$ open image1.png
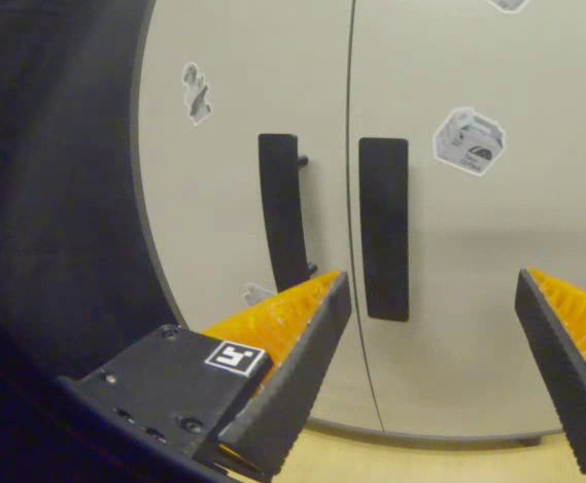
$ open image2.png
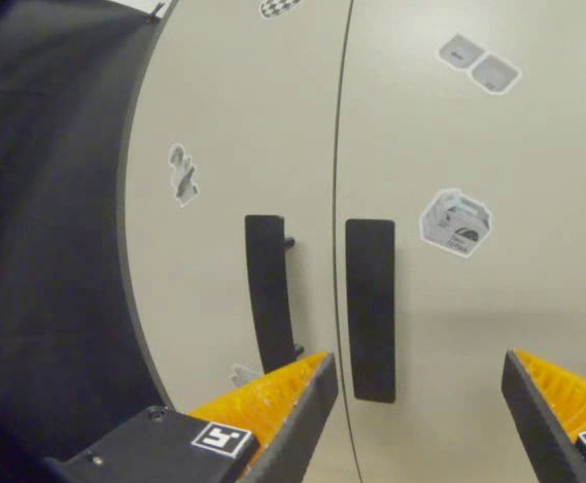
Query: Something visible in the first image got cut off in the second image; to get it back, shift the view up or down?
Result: Down
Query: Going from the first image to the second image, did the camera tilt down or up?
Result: Up
